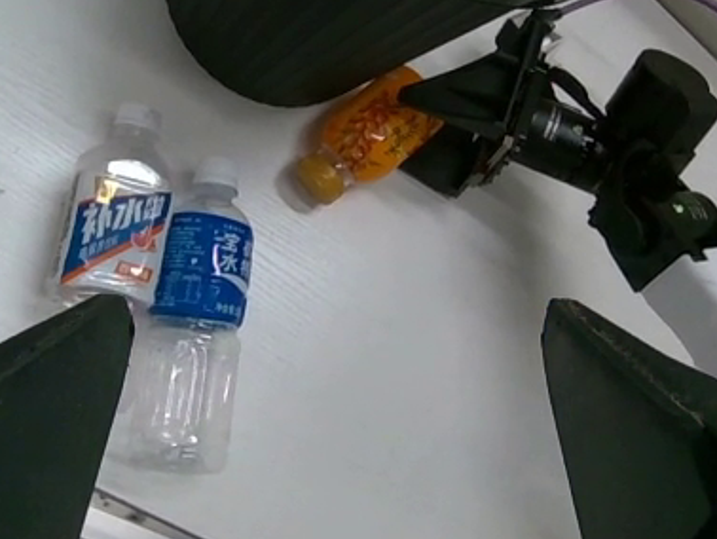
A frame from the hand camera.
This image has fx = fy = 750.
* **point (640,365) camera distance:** 0.105 m
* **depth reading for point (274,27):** 0.448 m
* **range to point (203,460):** 0.524 m
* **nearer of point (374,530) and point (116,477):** point (116,477)
